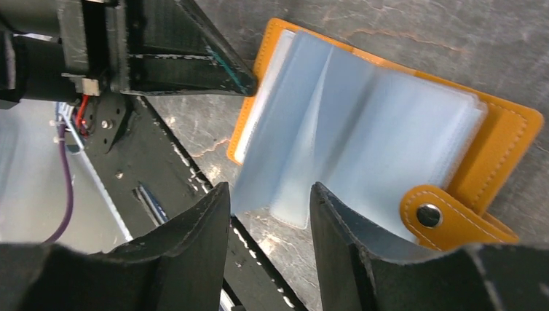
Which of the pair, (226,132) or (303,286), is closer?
(303,286)

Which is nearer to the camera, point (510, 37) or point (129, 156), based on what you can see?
point (510, 37)

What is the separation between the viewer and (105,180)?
344 millimetres

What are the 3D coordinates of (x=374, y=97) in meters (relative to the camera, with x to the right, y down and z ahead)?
(0.048, -0.028, 0.151)

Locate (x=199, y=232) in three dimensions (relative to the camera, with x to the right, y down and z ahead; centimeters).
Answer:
(-2.1, 2.1, 8.7)

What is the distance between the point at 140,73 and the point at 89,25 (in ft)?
0.127

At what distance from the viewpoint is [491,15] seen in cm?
14.4

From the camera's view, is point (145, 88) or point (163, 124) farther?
point (163, 124)

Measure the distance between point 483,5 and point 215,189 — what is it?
5.88 inches

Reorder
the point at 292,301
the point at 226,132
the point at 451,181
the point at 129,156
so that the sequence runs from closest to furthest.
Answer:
the point at 451,181 → the point at 292,301 → the point at 226,132 → the point at 129,156

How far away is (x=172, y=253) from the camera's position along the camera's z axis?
6.9cm

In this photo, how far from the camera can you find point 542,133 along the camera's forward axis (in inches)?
5.36

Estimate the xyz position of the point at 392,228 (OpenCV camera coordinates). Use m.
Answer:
(0.049, 0.031, 0.132)

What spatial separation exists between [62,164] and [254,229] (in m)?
0.324

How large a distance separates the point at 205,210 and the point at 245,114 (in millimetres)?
126

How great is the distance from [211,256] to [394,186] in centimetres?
8.0

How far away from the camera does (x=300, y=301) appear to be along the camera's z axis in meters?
0.213

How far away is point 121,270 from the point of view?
44 mm

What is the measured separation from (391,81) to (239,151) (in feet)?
0.386

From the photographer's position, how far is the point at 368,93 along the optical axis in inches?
6.14

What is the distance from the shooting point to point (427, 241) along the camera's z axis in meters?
0.117

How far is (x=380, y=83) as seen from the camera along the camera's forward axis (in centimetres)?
15.1

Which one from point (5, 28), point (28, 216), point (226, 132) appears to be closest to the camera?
point (5, 28)
